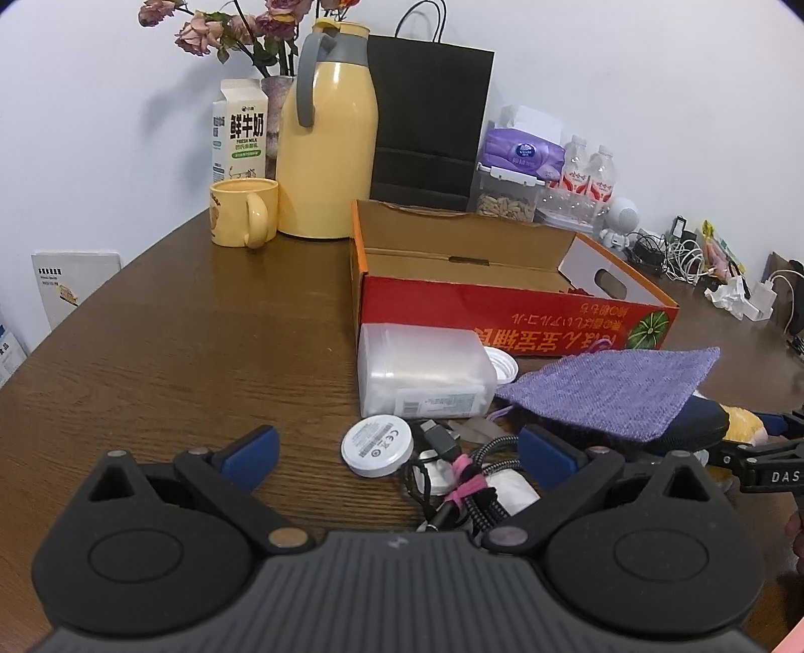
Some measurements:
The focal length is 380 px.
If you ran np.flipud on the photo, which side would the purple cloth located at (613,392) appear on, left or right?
Right.
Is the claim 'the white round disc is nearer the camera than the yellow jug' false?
No.
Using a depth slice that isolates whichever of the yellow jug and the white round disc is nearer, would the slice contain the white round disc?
Yes.
